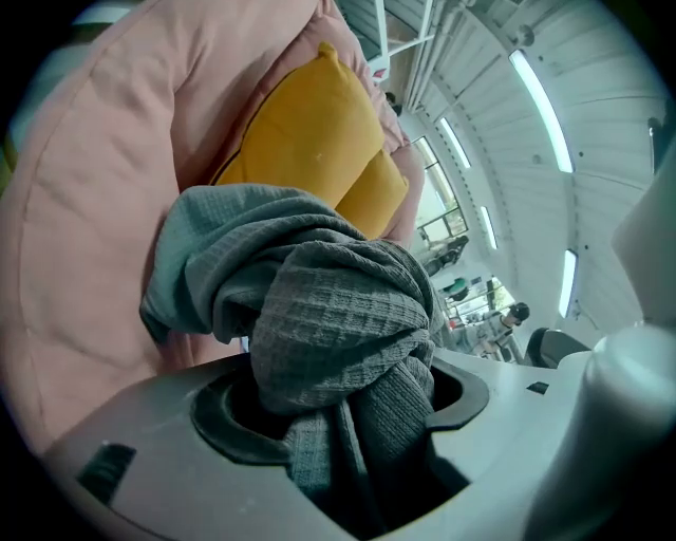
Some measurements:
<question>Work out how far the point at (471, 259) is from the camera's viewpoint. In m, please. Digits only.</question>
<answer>4.96</answer>
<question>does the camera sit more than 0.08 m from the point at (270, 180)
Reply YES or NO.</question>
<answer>YES</answer>
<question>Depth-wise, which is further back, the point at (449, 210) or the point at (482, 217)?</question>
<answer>point at (449, 210)</answer>
